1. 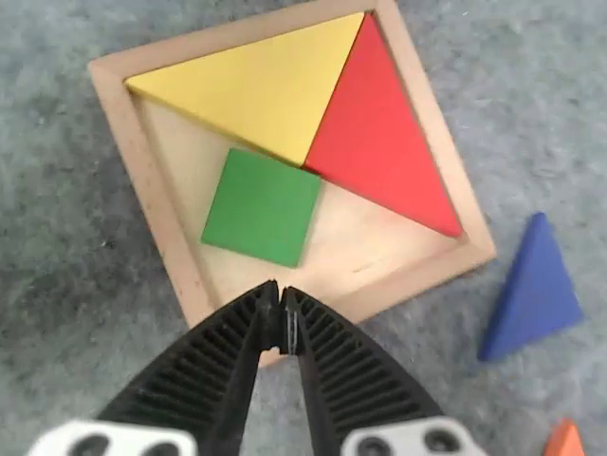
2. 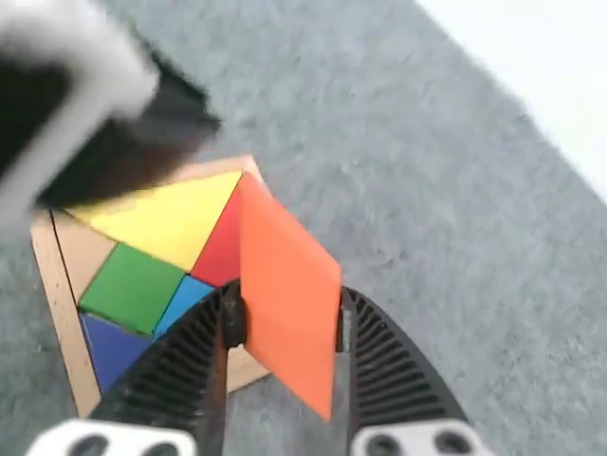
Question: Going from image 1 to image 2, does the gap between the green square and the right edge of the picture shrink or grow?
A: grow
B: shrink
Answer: A: grow

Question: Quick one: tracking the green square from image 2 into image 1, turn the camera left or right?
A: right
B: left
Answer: A: right

